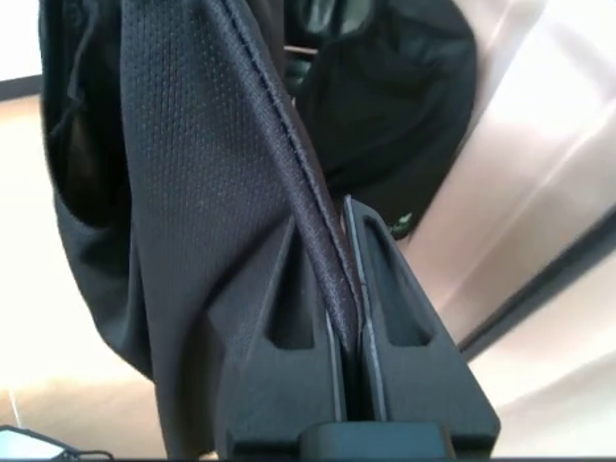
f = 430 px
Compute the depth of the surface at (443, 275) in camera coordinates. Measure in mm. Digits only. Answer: 802
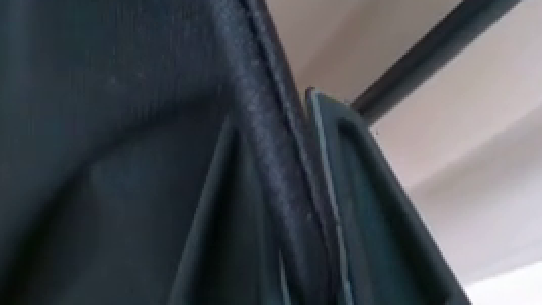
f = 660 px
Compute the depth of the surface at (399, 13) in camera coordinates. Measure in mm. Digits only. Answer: 686
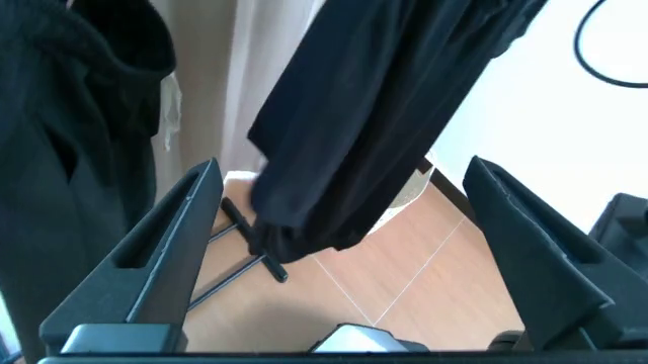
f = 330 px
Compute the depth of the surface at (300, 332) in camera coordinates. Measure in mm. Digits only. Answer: 1142
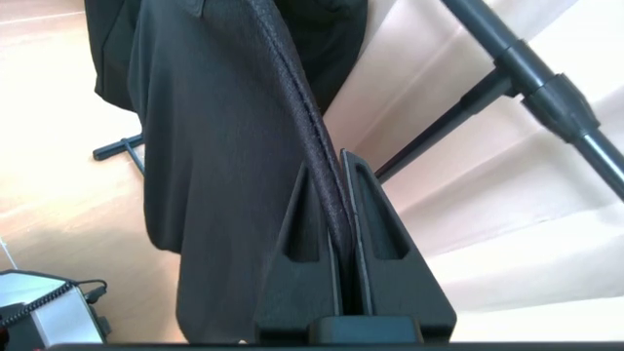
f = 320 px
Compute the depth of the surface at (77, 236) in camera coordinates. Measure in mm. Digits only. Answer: 1047
